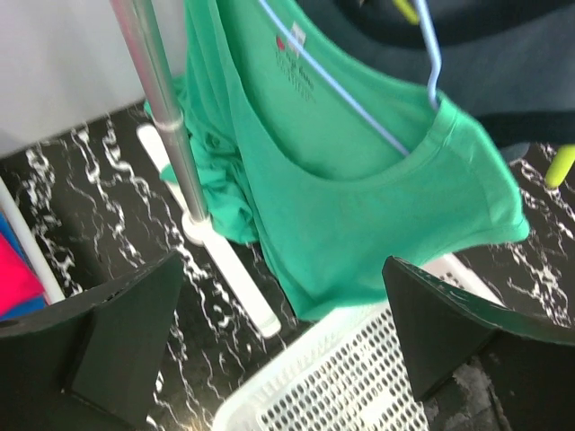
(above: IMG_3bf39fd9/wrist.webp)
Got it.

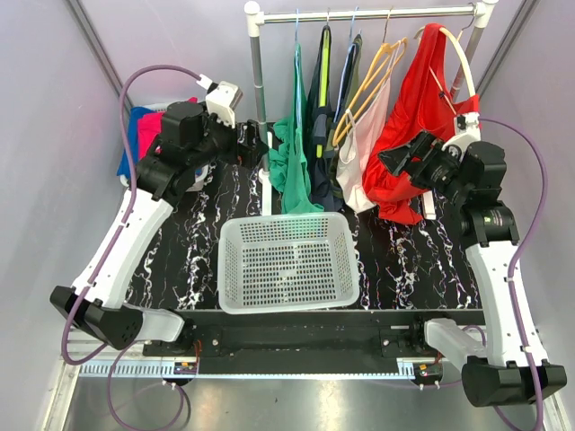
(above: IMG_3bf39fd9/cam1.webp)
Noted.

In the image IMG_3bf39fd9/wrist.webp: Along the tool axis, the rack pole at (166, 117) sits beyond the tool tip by 157 mm.
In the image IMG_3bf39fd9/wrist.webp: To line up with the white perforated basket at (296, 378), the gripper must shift right.
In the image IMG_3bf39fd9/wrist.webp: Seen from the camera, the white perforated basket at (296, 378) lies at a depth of 458 mm.
